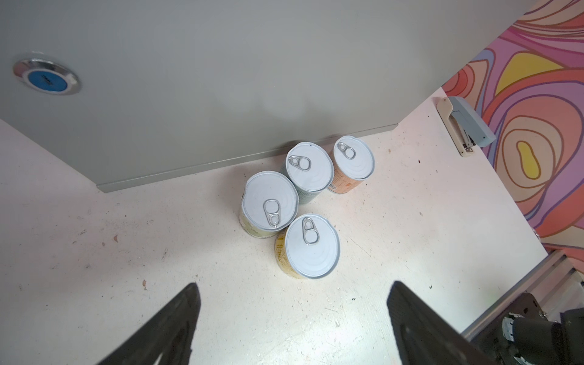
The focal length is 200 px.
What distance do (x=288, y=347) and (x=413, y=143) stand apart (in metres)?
0.458

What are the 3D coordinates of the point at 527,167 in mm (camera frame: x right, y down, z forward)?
(600, -27, 523)

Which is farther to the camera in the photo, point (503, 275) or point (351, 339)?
point (503, 275)

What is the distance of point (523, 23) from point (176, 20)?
75.6 cm

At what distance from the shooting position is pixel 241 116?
0.765 feet

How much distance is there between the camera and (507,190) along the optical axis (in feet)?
1.868

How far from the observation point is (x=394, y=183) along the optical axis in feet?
1.365

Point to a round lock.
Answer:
(46, 78)

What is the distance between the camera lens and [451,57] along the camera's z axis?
11.36 inches

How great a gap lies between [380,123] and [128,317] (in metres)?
0.481

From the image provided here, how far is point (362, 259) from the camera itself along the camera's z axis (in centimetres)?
33.6

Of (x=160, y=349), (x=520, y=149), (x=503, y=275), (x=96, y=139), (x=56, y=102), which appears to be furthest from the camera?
(x=520, y=149)

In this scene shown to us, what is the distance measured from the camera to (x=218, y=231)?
28.7cm

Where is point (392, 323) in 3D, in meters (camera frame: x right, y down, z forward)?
(0.045, 0.062, 0.093)

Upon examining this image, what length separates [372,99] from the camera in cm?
31.3

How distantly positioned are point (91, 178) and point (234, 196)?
0.537 feet

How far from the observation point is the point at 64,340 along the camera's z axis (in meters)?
0.207

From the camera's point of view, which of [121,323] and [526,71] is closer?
[121,323]
